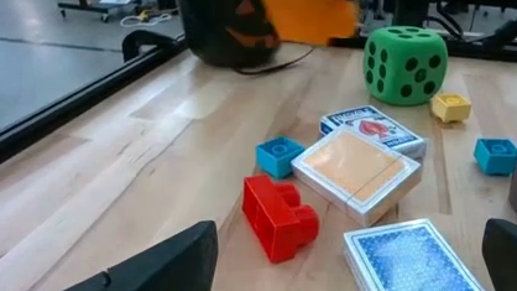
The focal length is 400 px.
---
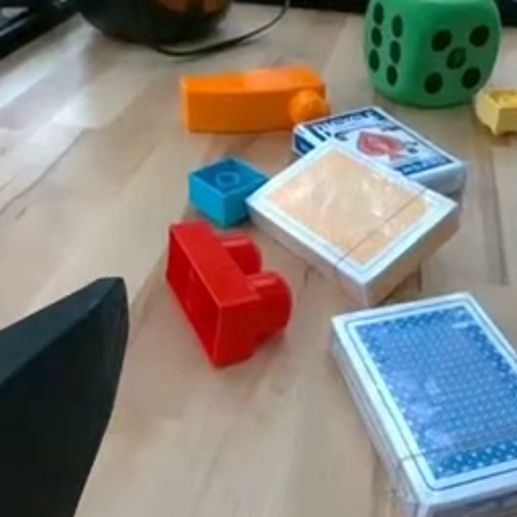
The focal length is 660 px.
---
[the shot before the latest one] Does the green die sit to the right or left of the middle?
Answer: right
